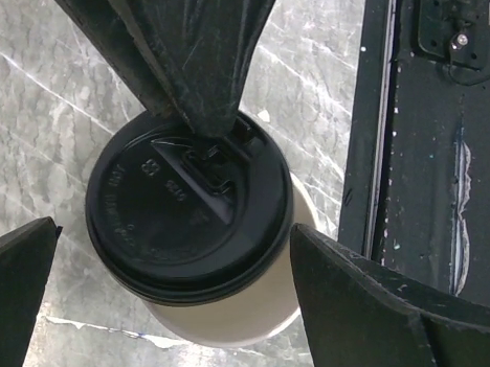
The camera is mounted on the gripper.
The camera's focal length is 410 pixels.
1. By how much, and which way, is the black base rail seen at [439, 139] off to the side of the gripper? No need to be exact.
Roughly 22 cm right for the black base rail seen at [439, 139].
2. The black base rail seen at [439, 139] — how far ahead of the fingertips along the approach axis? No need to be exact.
17 cm from the fingertips.
